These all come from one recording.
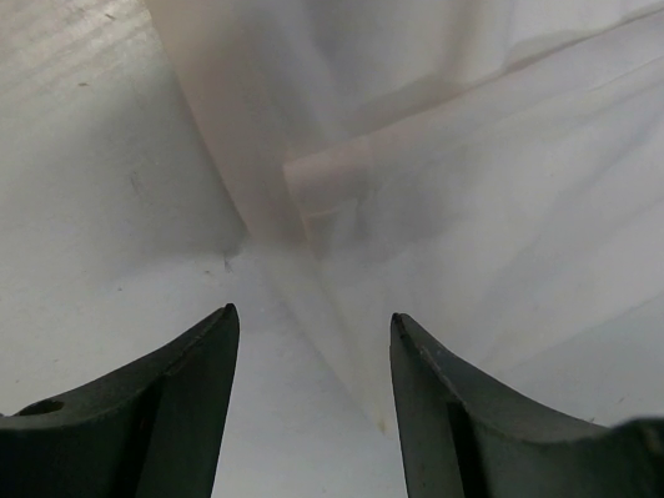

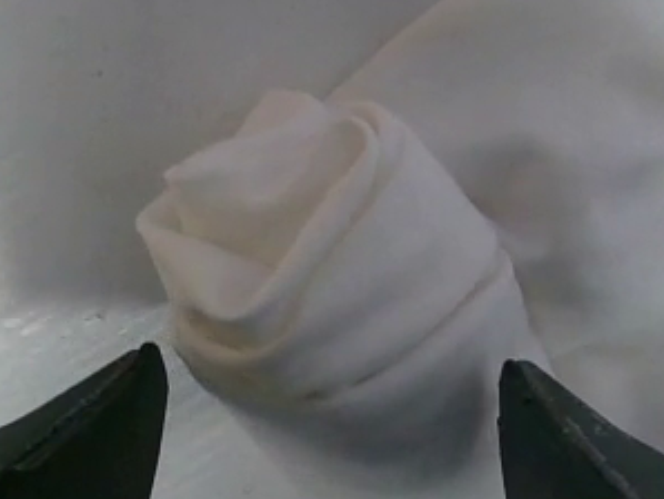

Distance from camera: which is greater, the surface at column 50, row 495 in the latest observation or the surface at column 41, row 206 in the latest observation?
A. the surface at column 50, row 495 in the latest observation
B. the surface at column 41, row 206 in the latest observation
B
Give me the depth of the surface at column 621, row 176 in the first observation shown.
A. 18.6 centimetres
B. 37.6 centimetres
A
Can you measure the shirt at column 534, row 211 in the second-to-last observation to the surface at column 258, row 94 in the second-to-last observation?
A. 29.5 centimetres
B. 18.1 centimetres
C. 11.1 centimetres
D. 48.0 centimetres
C
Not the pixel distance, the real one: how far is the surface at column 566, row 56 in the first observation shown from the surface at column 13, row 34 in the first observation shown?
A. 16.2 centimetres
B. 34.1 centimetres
A
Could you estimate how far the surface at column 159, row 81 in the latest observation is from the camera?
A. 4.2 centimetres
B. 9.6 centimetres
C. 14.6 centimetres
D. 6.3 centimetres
C
